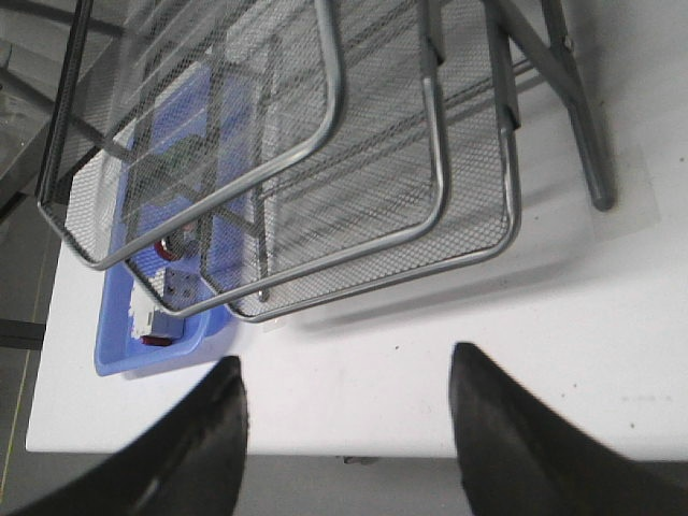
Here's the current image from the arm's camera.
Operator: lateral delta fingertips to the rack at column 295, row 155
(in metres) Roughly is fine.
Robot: Left 0.02 m.
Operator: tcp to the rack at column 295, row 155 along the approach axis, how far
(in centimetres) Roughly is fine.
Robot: Around 10 cm.
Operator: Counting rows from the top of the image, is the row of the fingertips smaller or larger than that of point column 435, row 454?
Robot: Smaller.
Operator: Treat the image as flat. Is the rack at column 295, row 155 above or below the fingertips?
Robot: Above.
